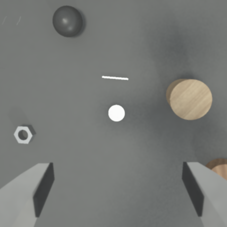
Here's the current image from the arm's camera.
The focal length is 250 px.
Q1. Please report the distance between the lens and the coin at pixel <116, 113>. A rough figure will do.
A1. ~359 millimeters

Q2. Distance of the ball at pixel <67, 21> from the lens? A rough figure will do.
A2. ~314 millimeters

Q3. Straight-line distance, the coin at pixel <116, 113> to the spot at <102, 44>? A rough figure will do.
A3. ~99 millimeters

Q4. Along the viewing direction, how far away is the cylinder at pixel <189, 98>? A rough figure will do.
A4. ~263 millimeters

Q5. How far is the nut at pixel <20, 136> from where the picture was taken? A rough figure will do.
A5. ~382 millimeters

